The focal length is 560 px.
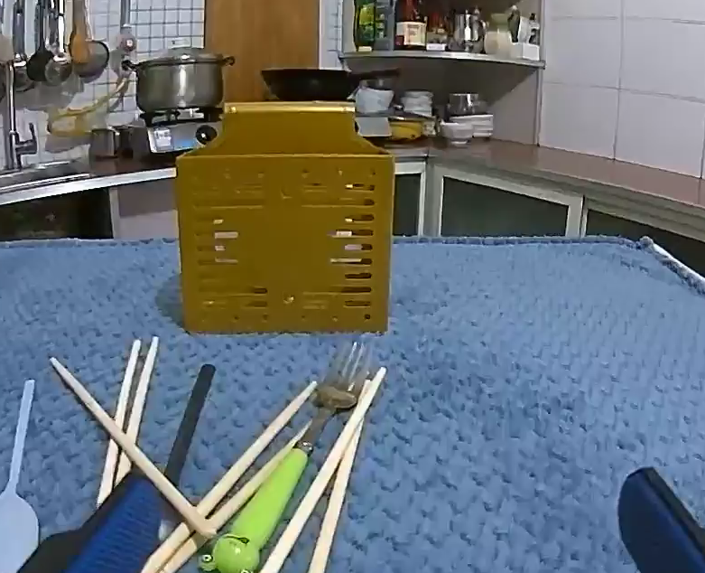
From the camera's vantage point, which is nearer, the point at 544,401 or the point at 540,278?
the point at 544,401

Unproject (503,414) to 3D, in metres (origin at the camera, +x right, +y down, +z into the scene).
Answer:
(0.087, 0.074, 0.308)

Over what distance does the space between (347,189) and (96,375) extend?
212 millimetres

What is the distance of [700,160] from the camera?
56.11 inches

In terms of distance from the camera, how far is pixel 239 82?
5.863 feet

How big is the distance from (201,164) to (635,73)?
1.675 metres

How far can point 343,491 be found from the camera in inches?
9.57

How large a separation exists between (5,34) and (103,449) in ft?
5.274

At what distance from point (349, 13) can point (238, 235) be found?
6.145 ft

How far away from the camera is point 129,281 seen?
1.654ft

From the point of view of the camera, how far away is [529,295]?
489mm

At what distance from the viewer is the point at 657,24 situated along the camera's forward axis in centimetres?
143.2

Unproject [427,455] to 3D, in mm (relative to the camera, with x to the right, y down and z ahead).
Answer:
(38, 86, 273)

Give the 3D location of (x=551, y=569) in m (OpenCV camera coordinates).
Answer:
(0.080, 0.115, 0.195)

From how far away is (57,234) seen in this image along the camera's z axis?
118.8cm

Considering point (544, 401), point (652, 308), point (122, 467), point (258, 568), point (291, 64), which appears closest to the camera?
point (258, 568)

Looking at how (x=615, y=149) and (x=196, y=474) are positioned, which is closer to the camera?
(x=196, y=474)

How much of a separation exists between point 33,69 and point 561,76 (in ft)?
5.684

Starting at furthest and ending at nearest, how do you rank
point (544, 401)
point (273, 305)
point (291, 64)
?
point (291, 64) > point (273, 305) > point (544, 401)

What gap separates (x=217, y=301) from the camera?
39.8 centimetres

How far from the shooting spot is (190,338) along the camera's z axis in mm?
397

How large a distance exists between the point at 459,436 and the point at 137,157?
4.297 ft

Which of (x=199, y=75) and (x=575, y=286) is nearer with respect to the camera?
(x=575, y=286)
